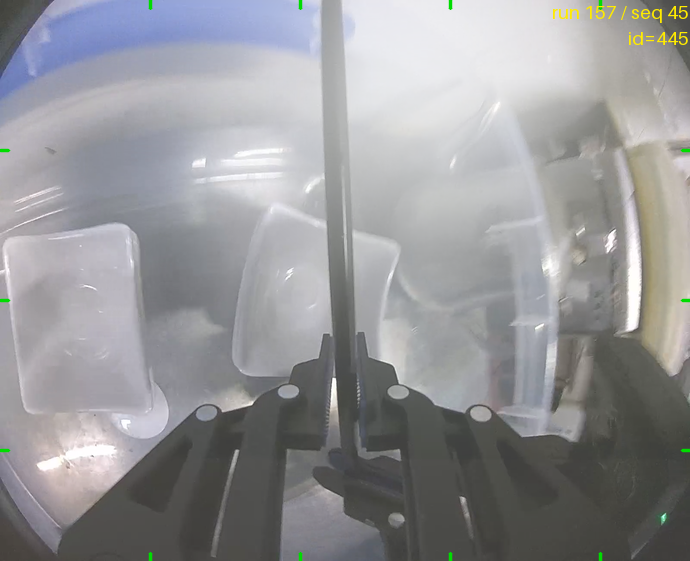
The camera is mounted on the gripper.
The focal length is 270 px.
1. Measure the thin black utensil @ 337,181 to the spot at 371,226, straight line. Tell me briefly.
Just about 4.5 inches.
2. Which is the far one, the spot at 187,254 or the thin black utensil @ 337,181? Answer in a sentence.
It's the spot at 187,254.
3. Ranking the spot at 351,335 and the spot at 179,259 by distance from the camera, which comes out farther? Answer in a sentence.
It would be the spot at 179,259.
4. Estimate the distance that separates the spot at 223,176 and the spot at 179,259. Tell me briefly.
roughly 2.1 inches
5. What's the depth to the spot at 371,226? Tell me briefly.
Somewhere near 7.7 inches.
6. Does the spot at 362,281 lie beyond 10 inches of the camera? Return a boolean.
false
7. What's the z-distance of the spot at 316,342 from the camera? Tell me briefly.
Maybe 6.2 inches.
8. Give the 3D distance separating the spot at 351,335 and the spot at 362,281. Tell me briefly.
Around 3.1 inches.
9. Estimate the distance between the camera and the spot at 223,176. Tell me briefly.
Somewhere near 5.2 inches.
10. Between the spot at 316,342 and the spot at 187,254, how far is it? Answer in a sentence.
The distance is about 3.6 inches.
